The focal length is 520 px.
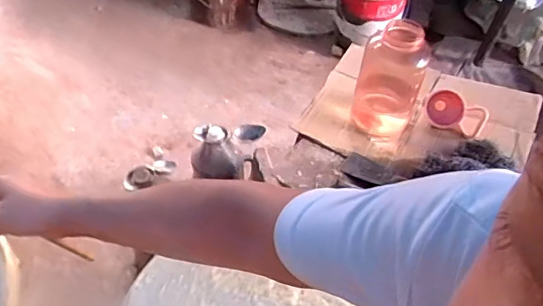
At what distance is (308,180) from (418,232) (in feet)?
1.853

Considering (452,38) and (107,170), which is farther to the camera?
(452,38)

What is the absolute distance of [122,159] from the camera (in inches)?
74.39

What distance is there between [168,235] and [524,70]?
2112 mm

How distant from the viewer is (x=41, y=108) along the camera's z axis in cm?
196.3

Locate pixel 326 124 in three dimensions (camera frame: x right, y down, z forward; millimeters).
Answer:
(102, -53, 952)

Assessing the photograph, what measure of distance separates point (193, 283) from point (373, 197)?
0.325 m

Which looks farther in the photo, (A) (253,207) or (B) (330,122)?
(B) (330,122)

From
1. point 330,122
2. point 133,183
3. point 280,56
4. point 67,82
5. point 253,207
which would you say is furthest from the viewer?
point 280,56

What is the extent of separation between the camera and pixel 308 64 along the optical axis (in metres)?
2.265

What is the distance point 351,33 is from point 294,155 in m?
1.374

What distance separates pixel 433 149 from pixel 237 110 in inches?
48.49

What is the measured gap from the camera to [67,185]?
5.905ft

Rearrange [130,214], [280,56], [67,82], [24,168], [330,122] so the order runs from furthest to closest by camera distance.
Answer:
[280,56] → [67,82] → [24,168] → [330,122] → [130,214]

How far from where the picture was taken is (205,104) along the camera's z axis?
204.1 cm

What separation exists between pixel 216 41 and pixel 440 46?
1.008 metres

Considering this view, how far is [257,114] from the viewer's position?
6.708 feet

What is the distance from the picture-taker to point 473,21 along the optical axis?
7.943 ft

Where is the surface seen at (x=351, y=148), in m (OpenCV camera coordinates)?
(0.143, -0.007, 0.913)

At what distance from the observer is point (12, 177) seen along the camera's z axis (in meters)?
1.752

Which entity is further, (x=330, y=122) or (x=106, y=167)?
(x=106, y=167)

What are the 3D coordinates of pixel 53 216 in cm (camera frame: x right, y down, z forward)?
(-21.3, 6.2, 50.4)

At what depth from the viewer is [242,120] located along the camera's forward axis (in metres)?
2.053
